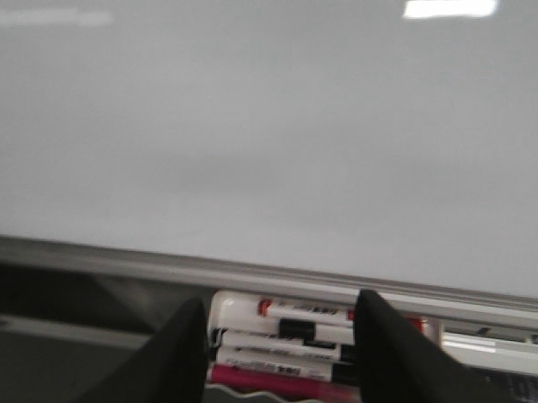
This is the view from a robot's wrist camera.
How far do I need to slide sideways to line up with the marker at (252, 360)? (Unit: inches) Probably 0.9 inches left.
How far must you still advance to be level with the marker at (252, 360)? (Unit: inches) Around 8.4 inches forward.
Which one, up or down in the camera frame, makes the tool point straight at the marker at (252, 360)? Nudge it down.
